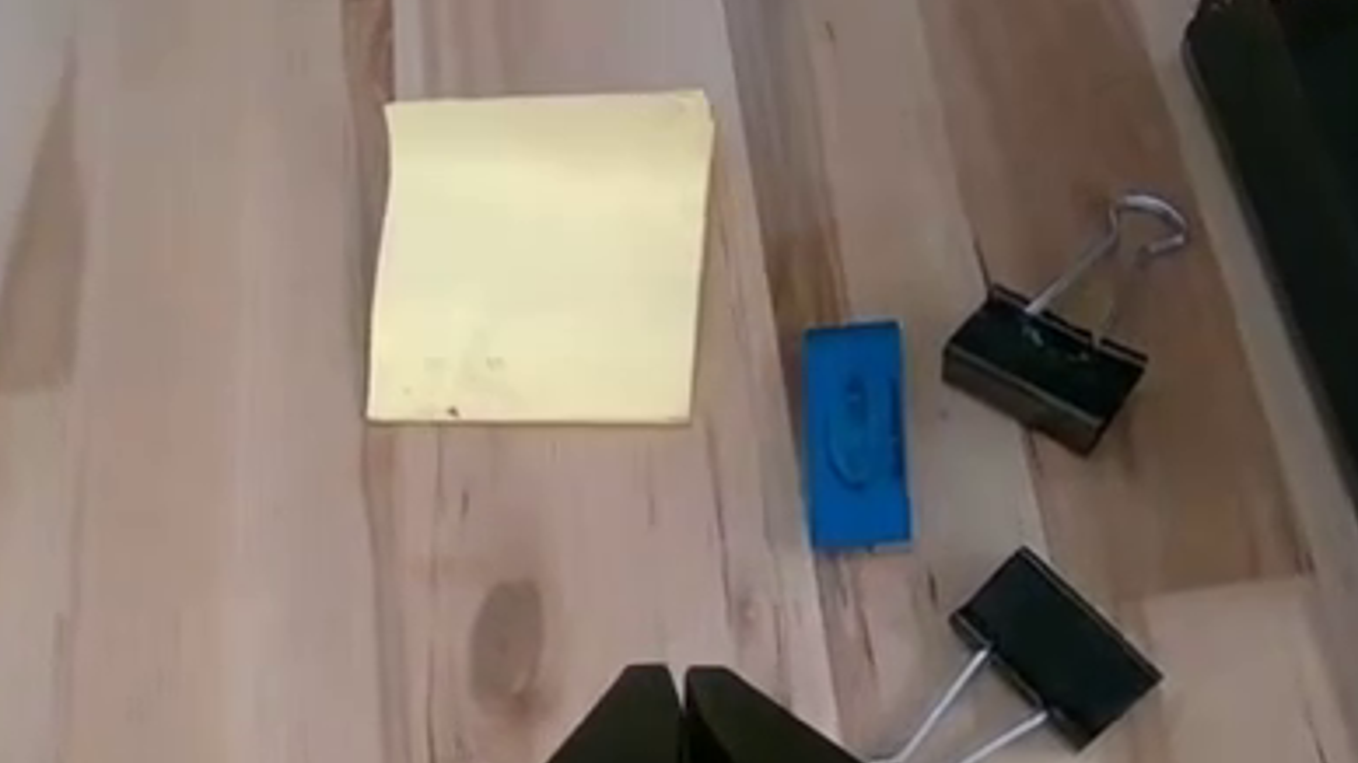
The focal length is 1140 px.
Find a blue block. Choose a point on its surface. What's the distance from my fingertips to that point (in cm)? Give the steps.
Where the fingertips would meet: pixel (693, 708), depth ≈ 10.9 cm
Blue block: pixel (852, 435), depth ≈ 22.8 cm
Forward = object depth - fingertip depth = 22.8 - 10.9 = 11.9 cm
Right of the fingertips ≈ 4.3 cm
Down from the fingertips ≈ -3.4 cm
Straight-line distance = √(forward² + right² + down²) = √(11.9² + 4.3² + (-3.4)²) = 13.1 cm
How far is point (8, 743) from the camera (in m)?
0.27
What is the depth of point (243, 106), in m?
0.31
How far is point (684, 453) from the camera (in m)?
0.24
